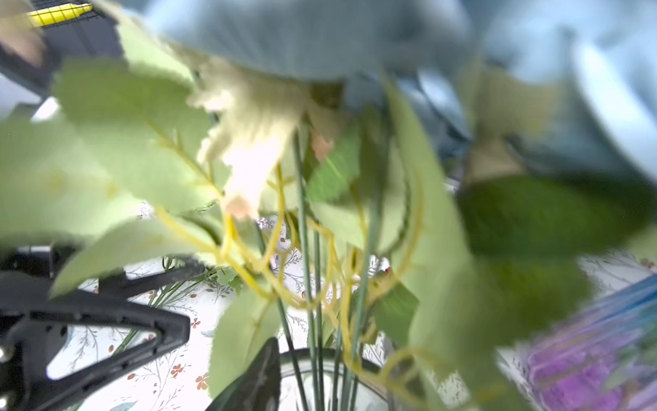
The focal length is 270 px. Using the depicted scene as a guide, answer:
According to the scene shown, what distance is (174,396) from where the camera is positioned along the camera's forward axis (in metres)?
0.297

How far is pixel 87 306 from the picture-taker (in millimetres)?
125

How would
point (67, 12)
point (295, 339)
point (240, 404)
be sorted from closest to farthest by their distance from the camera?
1. point (240, 404)
2. point (295, 339)
3. point (67, 12)

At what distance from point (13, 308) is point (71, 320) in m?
0.019

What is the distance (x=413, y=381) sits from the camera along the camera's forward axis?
7.3cm

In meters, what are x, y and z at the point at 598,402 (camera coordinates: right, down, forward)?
(0.217, 0.147, 0.214)

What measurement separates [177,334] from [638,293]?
311 millimetres

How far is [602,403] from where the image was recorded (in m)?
0.213

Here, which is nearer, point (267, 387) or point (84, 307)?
point (267, 387)

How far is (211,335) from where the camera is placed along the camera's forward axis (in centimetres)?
33.7

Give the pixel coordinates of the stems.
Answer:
[313,357]

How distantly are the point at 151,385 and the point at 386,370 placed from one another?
1.105ft

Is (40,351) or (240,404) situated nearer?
(240,404)

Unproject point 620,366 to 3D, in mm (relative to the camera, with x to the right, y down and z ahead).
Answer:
(218, 112, 200)

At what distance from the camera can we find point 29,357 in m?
0.121

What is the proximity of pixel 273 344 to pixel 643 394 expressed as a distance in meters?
0.276

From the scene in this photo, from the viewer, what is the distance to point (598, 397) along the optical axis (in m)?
0.214

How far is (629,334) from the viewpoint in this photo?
7.67 inches
